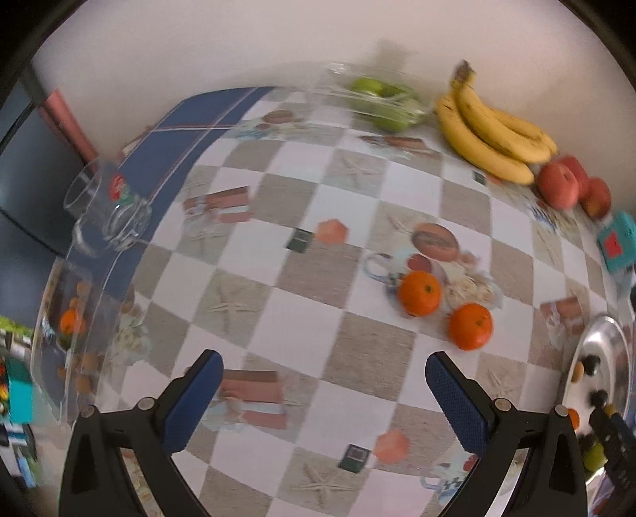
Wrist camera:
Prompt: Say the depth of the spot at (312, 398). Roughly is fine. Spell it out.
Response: eighteen centimetres

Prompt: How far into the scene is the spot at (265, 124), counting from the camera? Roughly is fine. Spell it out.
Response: thirty-one centimetres

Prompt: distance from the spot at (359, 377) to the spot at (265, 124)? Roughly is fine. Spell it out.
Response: thirty-six centimetres

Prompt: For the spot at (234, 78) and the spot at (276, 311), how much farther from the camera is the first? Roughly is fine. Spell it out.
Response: sixteen centimetres

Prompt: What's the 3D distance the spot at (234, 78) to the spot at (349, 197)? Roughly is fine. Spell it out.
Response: forty-three centimetres

